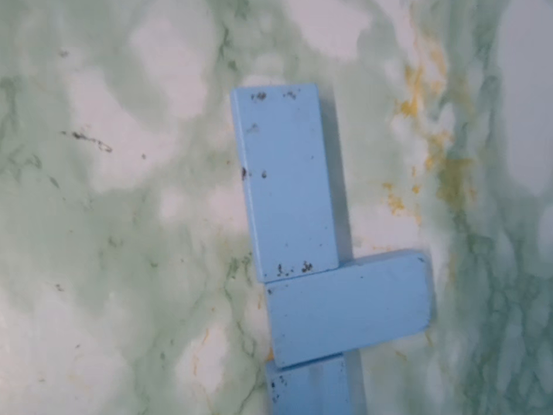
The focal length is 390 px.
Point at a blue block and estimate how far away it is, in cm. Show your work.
Pixel: (358, 305)
Endpoints: (271, 326), (430, 285)
Apparent size = √((430 - 271)² + (326 - 285)²) = 164 px
Actual size ≈ 6.1 cm
Distance from the camera = focal length · actual size / apparent size = 390 · 6.1 / 164 = 14.5 cm
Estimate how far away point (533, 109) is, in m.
0.175
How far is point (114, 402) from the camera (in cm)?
13.4
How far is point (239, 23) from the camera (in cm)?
13.7
